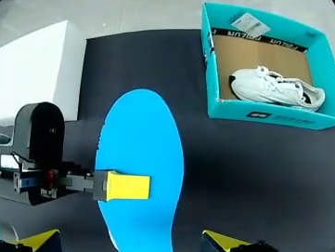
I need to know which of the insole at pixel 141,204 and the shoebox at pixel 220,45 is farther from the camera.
shoebox
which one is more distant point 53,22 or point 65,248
point 53,22
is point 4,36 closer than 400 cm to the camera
Yes
